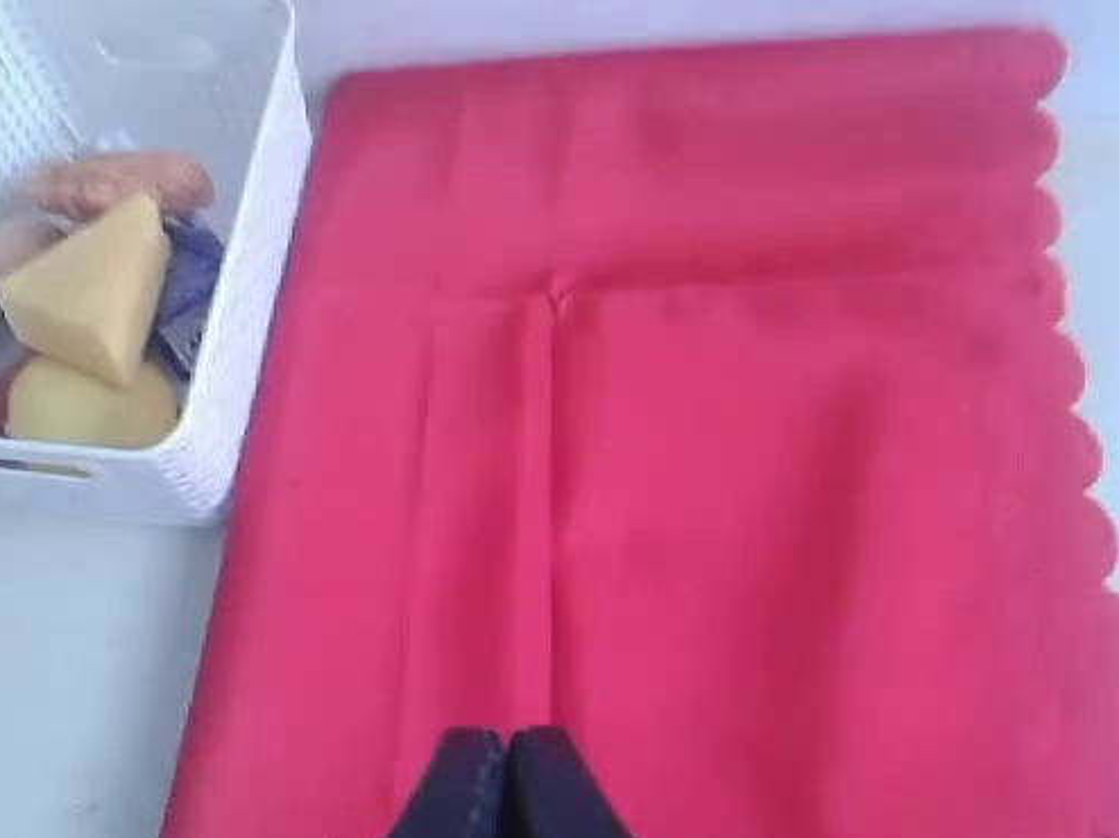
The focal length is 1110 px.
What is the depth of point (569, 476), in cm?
45.5
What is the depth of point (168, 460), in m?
0.401
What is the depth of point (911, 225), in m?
0.470
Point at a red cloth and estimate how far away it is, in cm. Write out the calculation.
Pixel: (685, 454)
Opposite edges: (237, 485), (1116, 557)
Size in the image = √((1116 − 237)² + (557 − 485)²) = 882 px
True size ≈ 34.3 cm
Distance from the camera = focal length × true size / size in the image = 1110 × 34.3 / 882 = 43.2 cm
